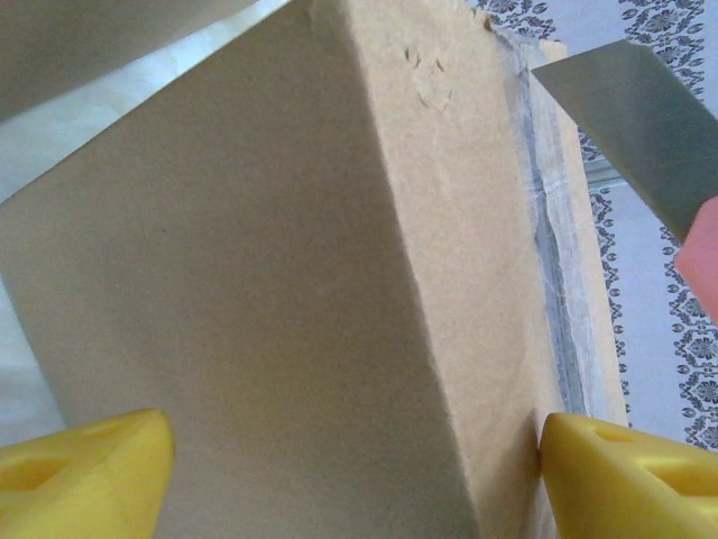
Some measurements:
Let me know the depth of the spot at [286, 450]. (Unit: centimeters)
8.6
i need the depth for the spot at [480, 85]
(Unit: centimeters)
8.2
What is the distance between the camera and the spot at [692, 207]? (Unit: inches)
3.5
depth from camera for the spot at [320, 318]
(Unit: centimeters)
7.1
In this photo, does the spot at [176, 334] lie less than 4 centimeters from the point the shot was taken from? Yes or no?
no
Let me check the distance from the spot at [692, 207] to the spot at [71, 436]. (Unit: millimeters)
126
